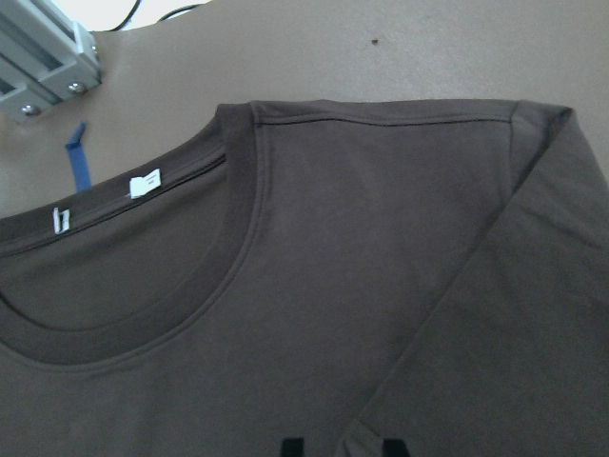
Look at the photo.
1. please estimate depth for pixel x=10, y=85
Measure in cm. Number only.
25.3
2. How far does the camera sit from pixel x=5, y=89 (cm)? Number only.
25.5
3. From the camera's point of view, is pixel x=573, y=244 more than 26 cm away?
No
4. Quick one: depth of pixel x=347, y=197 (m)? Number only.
0.220
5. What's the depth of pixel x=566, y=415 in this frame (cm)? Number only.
17.2
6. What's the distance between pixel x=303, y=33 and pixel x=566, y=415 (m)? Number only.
0.229
